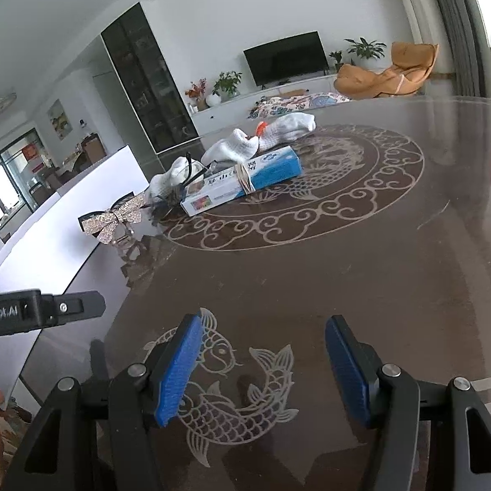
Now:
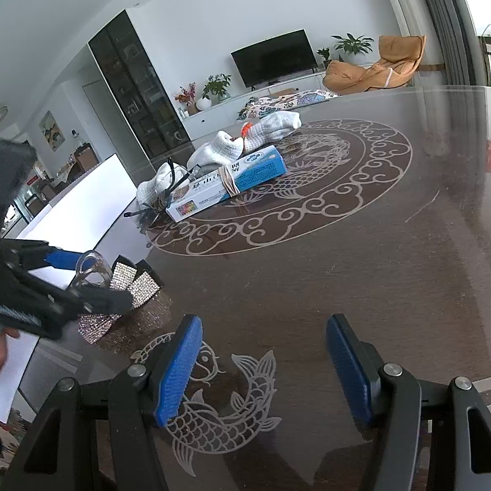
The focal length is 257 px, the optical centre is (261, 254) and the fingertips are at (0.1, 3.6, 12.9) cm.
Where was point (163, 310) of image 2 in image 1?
[178, 302]
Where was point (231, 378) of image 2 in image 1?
[249, 371]
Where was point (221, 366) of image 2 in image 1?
[238, 359]
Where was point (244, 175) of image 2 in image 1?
[261, 174]
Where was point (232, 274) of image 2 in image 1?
[248, 270]
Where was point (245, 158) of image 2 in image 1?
[262, 157]
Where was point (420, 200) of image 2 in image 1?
[430, 209]
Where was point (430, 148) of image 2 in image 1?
[438, 157]
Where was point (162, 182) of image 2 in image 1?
[178, 176]
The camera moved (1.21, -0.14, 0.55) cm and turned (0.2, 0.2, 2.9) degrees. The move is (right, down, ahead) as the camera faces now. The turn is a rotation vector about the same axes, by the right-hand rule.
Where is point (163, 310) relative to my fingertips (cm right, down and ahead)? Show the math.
Same point in image 1: (178, 302)
Lens distortion: too large to triangulate
Estimated depth ≈ 19.0 cm
Right of the camera ≈ -7.8 cm
Down from the camera ≈ 4.4 cm
From the fingertips = (right, down, depth) − fingertips = (-7.8, 4.4, 19.0) − (0.1, 3.6, 12.9) = (-7.9, 0.8, 6.1) cm
Would the fingertips close on that exact spot? no
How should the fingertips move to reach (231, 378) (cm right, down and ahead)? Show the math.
Same point in image 1: (249, 371)
Lens distortion: large, but it has little effect on this depth
With the camera's turn undone = (249, 371) rotated by (-0.2, -0.2, -2.9) degrees = (254, 373)
Disparity in x = 254 − 231 = 23 px
Pixels from centre = 254 − 261 = -7 px
Depth = (focal length × move right − pixels from centre × move ahead) ÷ disparity = (257 × 1.21 − (-7) × 0.55) ÷ 23 = (310.97 − (-3.85)) ÷ 23 = 314.82 ÷ 23 = 13.7 cm
Right of the camera ≈ -1.7 cm
Down from the camera ≈ 7.2 cm
From the fingertips = (right, down, depth) − fingertips = (-1.7, 7.2, 13.7) − (0.1, 3.6, 12.9) = (-1.8, 3.6, 0.8) cm
Would the fingertips close on that exact spot? no
